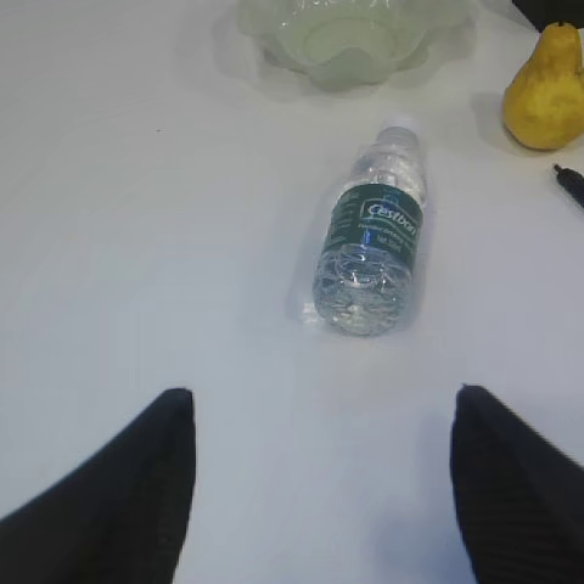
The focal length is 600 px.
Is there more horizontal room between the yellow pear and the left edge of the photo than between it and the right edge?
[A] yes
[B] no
A
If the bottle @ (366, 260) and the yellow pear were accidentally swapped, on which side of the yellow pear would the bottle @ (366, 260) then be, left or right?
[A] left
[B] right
B
